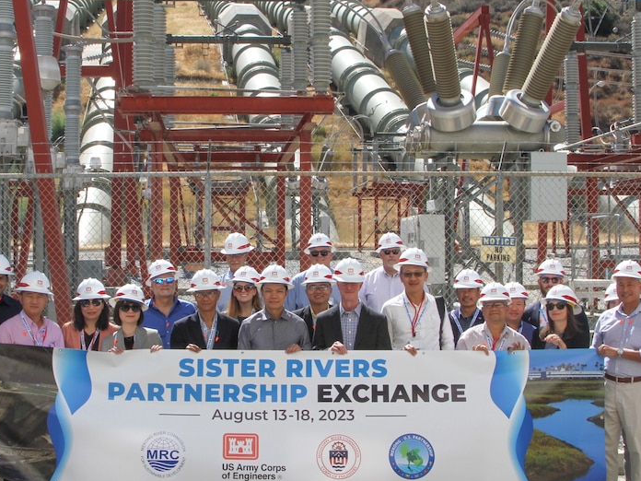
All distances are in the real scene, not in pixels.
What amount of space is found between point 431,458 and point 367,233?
2631 centimetres

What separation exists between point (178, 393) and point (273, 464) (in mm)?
775

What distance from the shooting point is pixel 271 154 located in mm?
18462

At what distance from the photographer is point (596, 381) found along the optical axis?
648 cm

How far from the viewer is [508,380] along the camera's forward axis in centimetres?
643

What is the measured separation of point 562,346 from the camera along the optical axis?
21.5ft

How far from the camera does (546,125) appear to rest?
13.7 m

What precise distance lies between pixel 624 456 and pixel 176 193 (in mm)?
13291

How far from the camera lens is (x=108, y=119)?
37.1m

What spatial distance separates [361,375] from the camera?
6.34 metres

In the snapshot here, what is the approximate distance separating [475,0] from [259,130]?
180 feet

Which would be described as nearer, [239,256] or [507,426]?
[507,426]

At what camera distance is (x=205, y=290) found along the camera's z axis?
21.3ft

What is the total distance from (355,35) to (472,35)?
703 inches

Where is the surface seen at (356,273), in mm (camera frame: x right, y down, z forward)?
(238, 214, 6398)

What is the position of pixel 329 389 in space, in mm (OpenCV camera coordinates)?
(55, 966, 6332)

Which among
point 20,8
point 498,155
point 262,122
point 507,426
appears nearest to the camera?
point 507,426

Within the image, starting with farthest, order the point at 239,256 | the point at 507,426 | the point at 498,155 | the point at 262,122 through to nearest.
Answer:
the point at 262,122 → the point at 498,155 → the point at 239,256 → the point at 507,426

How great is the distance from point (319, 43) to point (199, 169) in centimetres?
901

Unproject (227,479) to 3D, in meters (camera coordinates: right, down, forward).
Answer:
(-0.60, 1.53, 6.24)

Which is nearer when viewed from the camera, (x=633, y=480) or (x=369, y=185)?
(x=633, y=480)

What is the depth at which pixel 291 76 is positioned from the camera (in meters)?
18.8
